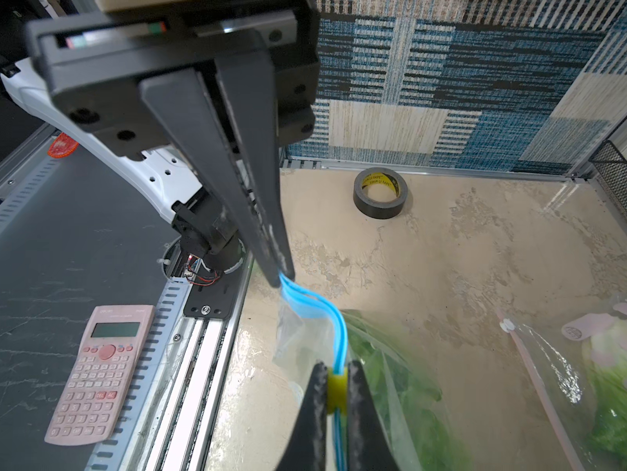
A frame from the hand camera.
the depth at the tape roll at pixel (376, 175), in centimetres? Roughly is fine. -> 55 centimetres
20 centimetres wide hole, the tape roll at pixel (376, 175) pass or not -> yes
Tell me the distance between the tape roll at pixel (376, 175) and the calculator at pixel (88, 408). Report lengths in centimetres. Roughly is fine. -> 55 centimetres
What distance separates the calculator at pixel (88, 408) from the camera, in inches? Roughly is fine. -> 13 inches
